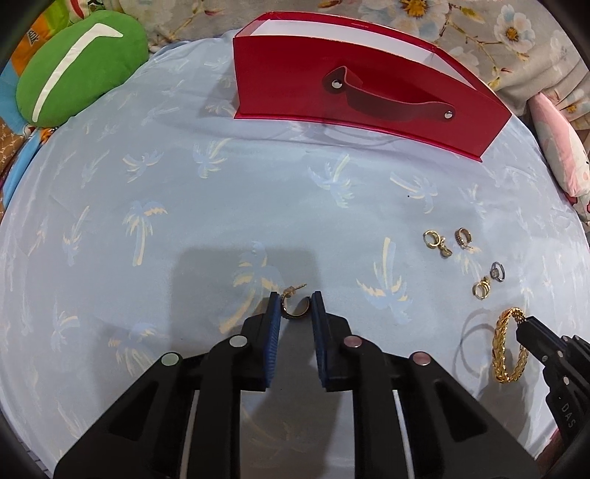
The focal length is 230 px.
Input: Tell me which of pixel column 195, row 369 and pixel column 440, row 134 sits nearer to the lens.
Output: pixel column 195, row 369
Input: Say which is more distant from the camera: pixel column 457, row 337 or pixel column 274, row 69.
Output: pixel column 274, row 69
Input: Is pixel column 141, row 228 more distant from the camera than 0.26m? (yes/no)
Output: no
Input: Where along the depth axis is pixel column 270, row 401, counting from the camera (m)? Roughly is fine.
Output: 0.10
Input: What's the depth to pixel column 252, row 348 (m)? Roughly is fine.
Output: 0.08
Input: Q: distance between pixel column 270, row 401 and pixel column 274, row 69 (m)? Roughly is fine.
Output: 0.25
